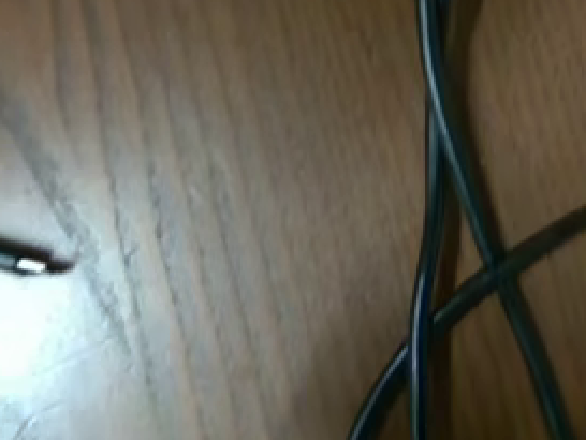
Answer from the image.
distance from camera to the surface at (434,20), in mm? A rough figure will do.
Answer: Approx. 176 mm.
Range to the surface at (426,116), in mm? A rough figure will do.
Answer: Approx. 176 mm.
the depth at the surface at (505,271), in mm? A rough figure will do.
Answer: Approx. 172 mm.
